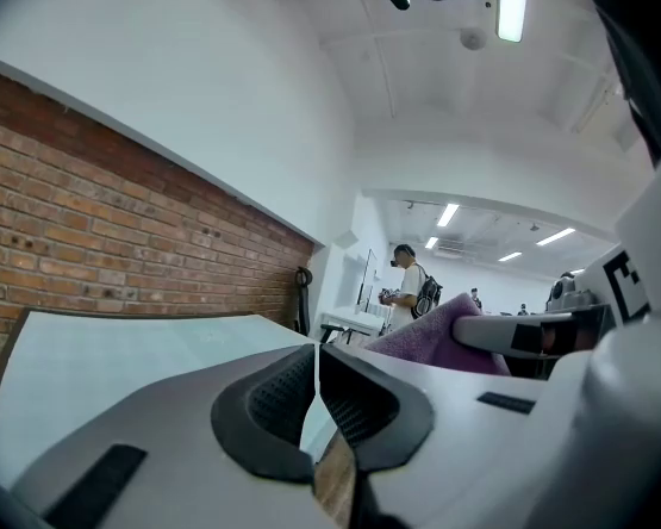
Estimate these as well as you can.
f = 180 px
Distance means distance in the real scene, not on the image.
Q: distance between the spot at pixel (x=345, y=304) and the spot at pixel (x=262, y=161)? 2417 mm.
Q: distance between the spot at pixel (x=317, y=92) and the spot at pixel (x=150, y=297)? 1774 mm.
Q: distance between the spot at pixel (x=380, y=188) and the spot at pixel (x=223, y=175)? 1529 mm.
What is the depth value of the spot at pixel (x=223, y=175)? 654 mm.
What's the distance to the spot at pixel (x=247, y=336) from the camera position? 772 mm.
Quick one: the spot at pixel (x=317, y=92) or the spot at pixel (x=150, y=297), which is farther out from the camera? The spot at pixel (x=317, y=92).
